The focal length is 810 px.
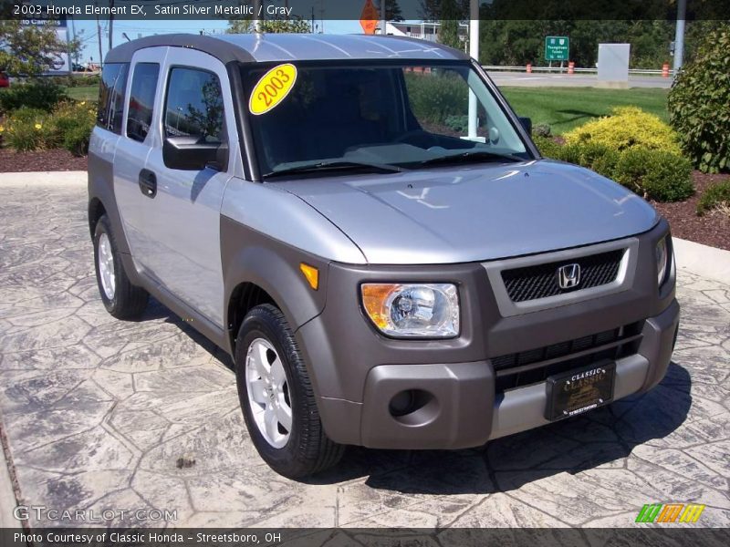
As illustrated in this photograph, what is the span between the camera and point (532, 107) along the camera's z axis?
66.7ft

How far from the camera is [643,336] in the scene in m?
3.78

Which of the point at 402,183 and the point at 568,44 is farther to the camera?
the point at 568,44

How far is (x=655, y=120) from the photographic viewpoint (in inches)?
411

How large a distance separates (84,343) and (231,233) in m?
2.48

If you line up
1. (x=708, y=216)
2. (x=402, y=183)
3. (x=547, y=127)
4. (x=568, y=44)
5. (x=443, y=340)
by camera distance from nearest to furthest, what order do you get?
1. (x=443, y=340)
2. (x=402, y=183)
3. (x=708, y=216)
4. (x=547, y=127)
5. (x=568, y=44)

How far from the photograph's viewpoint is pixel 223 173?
4195 mm

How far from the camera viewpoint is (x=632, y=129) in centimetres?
1011

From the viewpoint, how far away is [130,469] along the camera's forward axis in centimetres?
411

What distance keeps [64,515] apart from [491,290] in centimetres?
221

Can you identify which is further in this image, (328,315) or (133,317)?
(133,317)

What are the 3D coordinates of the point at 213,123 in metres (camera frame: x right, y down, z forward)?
(-0.82, -0.82, 4.41)

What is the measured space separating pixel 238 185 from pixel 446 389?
5.06ft

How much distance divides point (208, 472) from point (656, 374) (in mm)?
2236

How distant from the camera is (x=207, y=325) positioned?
180 inches

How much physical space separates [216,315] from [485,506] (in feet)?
5.78

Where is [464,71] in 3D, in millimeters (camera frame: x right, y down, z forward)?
(613, -1239, 4977)

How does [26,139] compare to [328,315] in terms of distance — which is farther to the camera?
[26,139]

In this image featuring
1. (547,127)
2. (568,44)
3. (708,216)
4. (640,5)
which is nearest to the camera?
(708,216)

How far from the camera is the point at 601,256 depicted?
362cm

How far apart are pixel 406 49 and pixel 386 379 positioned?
2.43 m

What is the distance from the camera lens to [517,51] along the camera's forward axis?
210ft

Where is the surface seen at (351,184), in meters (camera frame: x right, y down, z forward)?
(-0.06, -0.43, 3.90)
